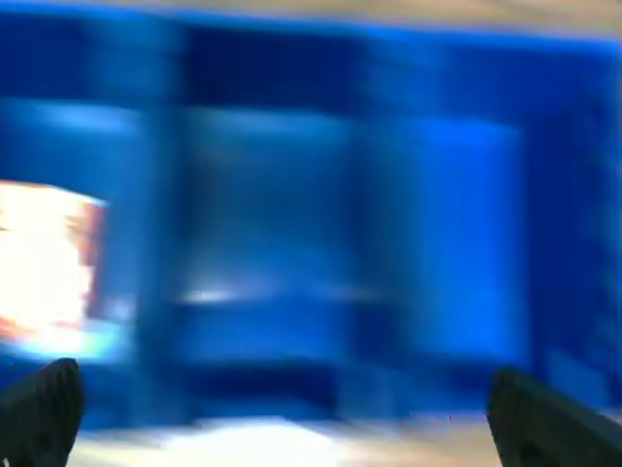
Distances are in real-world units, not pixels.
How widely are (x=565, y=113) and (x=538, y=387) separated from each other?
18.0 centimetres

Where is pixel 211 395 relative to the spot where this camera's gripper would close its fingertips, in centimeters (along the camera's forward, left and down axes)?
(12.2, 4.5, 4.9)

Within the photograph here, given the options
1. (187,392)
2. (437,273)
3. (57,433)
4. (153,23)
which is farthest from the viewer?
(437,273)

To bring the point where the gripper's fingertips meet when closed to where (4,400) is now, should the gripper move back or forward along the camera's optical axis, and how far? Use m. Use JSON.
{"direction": "back", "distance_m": 0.023}

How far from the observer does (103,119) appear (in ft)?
0.727

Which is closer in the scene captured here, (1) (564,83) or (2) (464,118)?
(1) (564,83)

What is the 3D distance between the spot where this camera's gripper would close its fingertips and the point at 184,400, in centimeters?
14.0

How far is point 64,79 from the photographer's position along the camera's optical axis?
0.647 ft

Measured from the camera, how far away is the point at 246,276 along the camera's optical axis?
229mm

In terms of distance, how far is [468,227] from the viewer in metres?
0.255

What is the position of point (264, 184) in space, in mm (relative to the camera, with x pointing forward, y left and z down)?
(235, 26, -27)

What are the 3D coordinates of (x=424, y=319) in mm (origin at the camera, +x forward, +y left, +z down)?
(243, -64, 49)

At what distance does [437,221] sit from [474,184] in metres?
0.033

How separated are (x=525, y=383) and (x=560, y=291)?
0.507ft

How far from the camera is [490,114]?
0.249 meters

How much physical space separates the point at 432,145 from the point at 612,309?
0.396 feet

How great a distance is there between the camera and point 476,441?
249 mm

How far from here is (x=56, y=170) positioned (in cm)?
21.4

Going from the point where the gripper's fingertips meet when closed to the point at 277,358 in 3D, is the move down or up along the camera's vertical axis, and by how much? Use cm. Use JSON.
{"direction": "down", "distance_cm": 3.2}

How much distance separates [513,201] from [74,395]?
9.71 inches

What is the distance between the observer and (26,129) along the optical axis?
0.211 m

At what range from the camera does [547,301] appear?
0.225 m

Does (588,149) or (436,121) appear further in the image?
(436,121)

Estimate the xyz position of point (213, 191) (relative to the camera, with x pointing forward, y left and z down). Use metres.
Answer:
(0.228, 0.054, -0.023)

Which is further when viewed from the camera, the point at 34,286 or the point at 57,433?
the point at 34,286

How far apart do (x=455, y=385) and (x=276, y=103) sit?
7.26 inches

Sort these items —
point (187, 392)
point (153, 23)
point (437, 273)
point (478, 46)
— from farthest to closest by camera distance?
1. point (437, 273)
2. point (187, 392)
3. point (478, 46)
4. point (153, 23)
